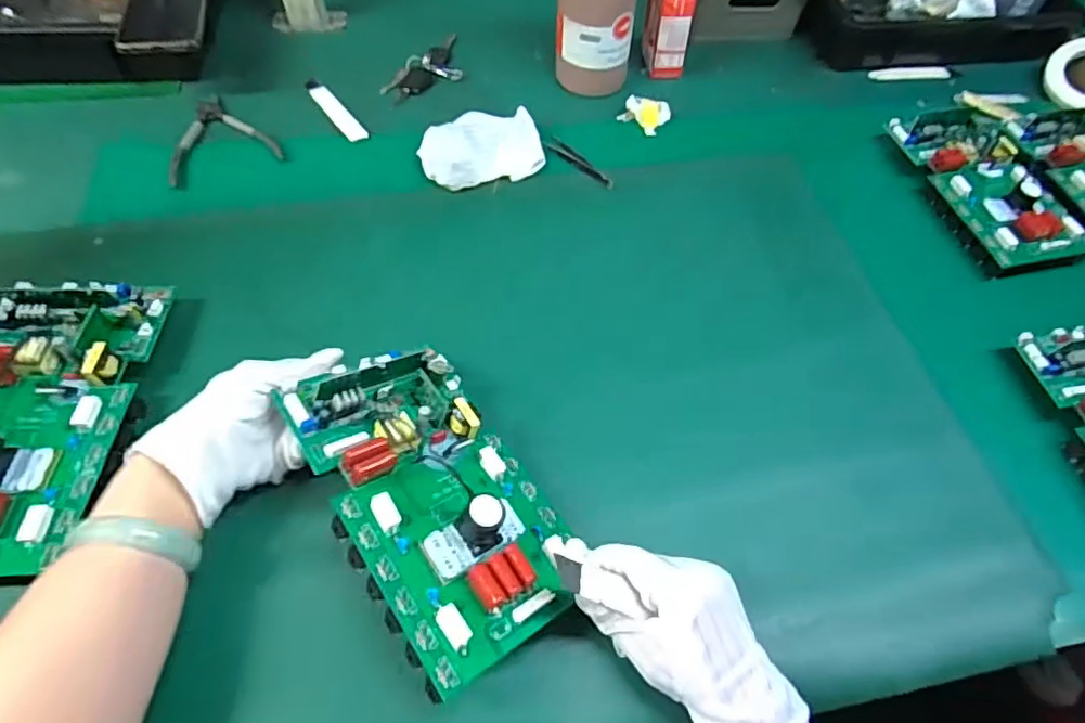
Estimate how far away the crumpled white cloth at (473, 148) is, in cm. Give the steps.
Edges: (416, 155), (540, 135)
True span across the line of sight: about 13.7 cm
Span in pixels = sqrt((540 - 416)^2 + (155 - 135)^2) = 126 px
Focal length: about 630 px
Distance = focal length * true span / span in pixels = 630 * 13.7 / 126 = 68.5 cm
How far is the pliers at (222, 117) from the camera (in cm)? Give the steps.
Edges: (168, 184), (285, 152)
True span across the line of sight: about 13.2 cm
Span in pixels = sqrt((285 - 168)^2 + (184 - 152)^2) = 121 px
Distance = focal length * true span / span in pixels = 630 * 13.2 / 121 = 68.7 cm
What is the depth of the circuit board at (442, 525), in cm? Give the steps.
Edges: (337, 365), (511, 654)
True span across the line of sight: about 22.5 cm
Span in pixels = sqrt((511 - 337)^2 + (654 - 365)^2) = 337 px
Distance = focal length * true span / span in pixels = 630 * 22.5 / 337 = 42.1 cm
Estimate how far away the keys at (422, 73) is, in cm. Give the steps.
Edges: (380, 93), (453, 56)
True span across the line of sight: about 10.2 cm
Span in pixels = sqrt((453 - 380)^2 + (93 - 56)^2) = 82 px
Distance = focal length * true span / span in pixels = 630 * 10.2 / 82 = 78.4 cm
